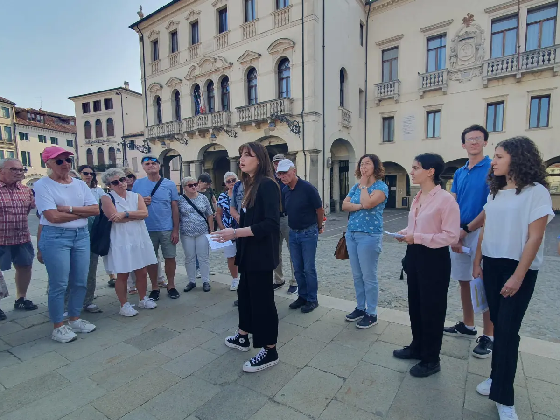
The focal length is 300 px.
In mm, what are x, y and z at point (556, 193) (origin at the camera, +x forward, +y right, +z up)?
(13853, 14030, 841)

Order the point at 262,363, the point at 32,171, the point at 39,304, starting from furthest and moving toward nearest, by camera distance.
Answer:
the point at 32,171
the point at 39,304
the point at 262,363

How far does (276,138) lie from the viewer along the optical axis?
52.0 feet

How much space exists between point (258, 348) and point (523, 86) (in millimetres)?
15659

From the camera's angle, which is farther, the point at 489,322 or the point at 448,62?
the point at 448,62

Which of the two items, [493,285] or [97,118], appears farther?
[97,118]

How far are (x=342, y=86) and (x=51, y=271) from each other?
1491 centimetres

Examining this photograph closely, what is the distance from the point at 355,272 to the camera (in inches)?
135

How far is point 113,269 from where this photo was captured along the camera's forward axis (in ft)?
12.7

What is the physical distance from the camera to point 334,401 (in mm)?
2202

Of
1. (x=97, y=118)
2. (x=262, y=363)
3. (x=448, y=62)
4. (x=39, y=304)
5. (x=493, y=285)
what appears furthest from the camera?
(x=97, y=118)

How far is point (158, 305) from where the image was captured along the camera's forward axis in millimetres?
4336

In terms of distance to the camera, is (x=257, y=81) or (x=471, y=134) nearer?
(x=471, y=134)

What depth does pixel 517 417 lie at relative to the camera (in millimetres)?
1854

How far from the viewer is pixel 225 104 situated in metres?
17.5

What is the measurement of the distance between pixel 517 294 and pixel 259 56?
1575 centimetres

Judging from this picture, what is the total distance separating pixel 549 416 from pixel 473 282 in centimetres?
96

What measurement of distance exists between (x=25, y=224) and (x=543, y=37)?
17.8m

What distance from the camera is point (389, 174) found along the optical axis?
17754mm

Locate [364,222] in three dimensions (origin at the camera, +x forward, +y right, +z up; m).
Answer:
(3.25, 0.94, -0.14)

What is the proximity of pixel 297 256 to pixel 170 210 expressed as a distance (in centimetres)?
208

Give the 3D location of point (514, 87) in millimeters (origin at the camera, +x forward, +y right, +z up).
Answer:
(12231, 10322, 5389)

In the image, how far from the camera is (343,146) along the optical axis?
17.0 m
